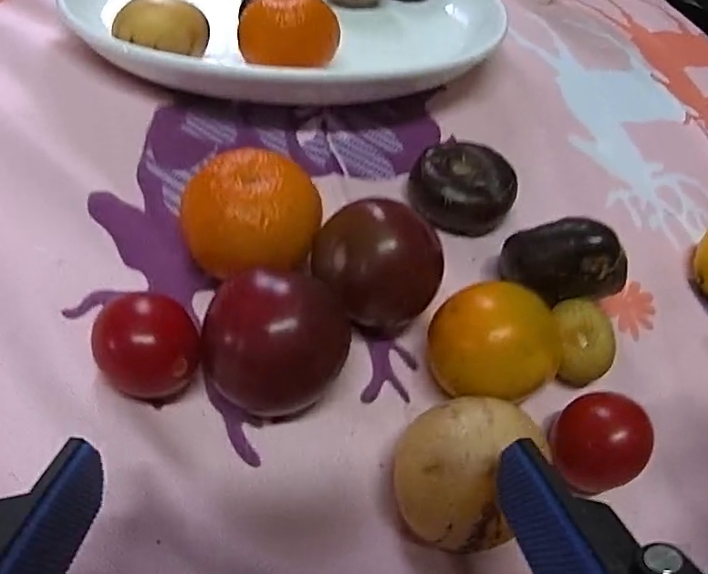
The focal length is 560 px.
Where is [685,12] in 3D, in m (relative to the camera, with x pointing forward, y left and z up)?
(0.972, -0.749, 0.598)

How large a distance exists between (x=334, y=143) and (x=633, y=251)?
141mm

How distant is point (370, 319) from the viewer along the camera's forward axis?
16.4cm

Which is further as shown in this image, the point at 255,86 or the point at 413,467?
the point at 255,86

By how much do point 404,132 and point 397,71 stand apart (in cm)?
3.7

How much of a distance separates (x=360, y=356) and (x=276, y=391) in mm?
40

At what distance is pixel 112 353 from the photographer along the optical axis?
0.137 metres

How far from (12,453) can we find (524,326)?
0.490 feet

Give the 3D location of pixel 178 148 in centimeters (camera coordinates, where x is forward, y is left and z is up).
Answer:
(21.2, 6.9, 5.6)

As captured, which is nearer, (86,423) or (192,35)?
(86,423)

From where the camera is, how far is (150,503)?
13.4 cm

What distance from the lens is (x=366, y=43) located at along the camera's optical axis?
290 millimetres

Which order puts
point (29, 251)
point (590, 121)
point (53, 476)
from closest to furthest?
point (53, 476) → point (29, 251) → point (590, 121)

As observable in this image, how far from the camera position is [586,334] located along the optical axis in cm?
16.9

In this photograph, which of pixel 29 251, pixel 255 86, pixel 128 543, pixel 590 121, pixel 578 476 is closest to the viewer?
pixel 128 543

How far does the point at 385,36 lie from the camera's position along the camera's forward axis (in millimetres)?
300

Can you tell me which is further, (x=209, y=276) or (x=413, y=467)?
(x=209, y=276)

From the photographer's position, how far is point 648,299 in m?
0.213

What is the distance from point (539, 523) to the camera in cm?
9.5

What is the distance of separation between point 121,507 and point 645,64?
0.418 m

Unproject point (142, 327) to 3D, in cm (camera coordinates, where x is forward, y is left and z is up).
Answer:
(13.9, 5.5, -1.1)

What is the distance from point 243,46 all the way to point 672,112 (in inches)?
10.72

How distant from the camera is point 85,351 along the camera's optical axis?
0.156 m
